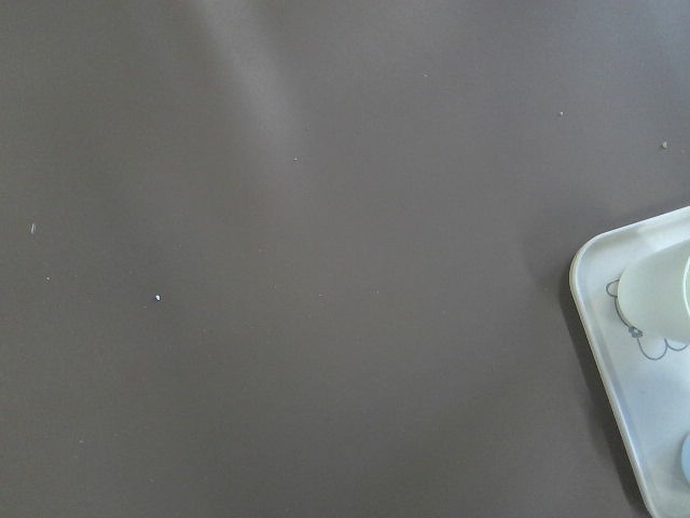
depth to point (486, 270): 36 cm
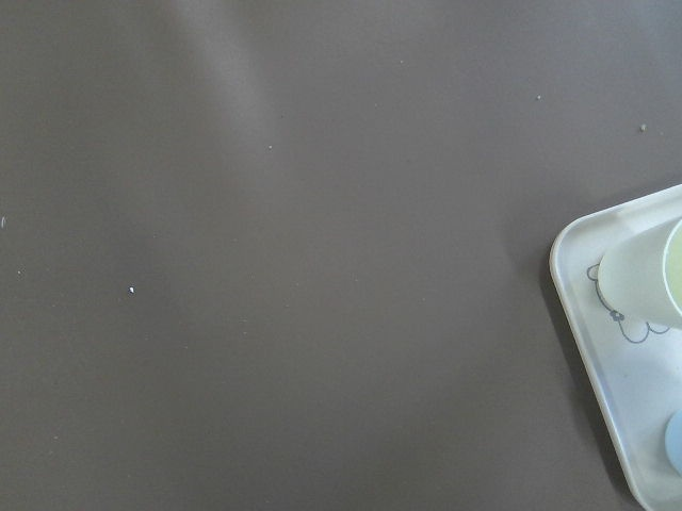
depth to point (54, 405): 33 cm
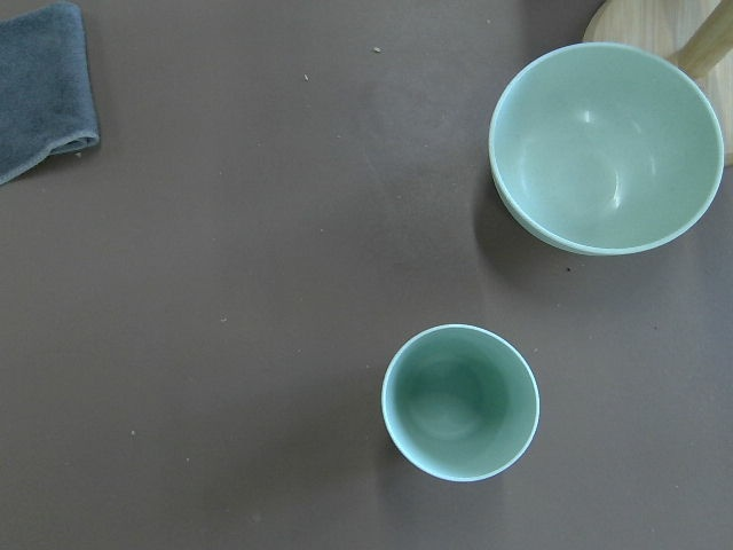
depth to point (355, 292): 36 cm
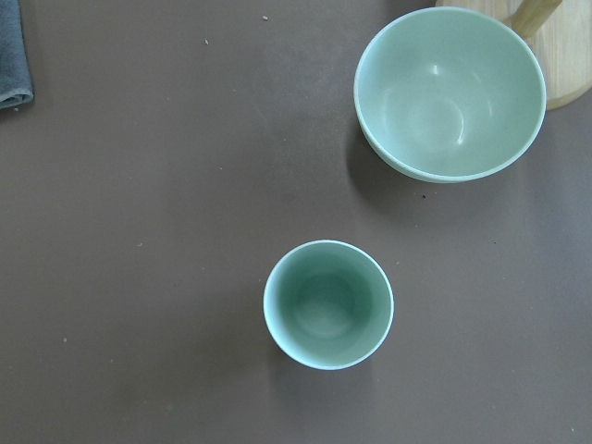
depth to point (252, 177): 36 cm
